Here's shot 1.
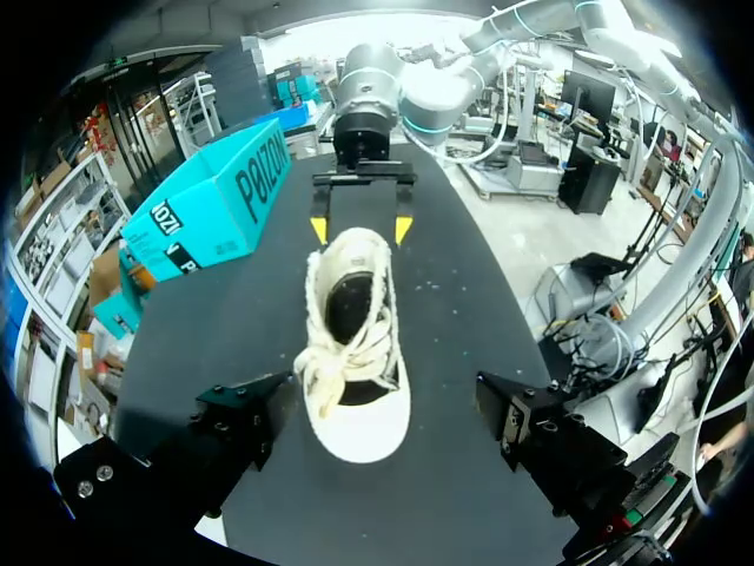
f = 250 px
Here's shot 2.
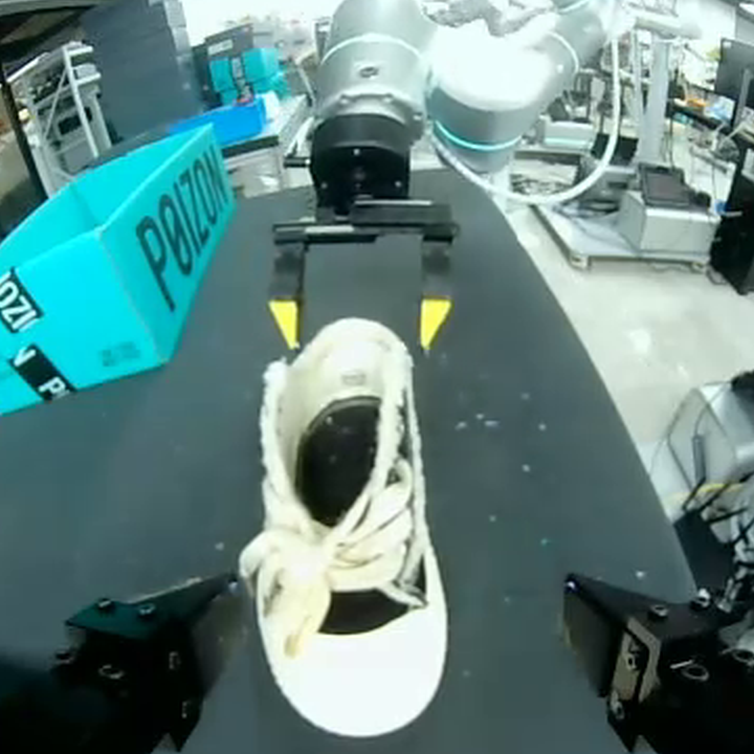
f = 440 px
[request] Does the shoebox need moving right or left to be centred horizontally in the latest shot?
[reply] right
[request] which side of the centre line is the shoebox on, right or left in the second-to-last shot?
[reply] left
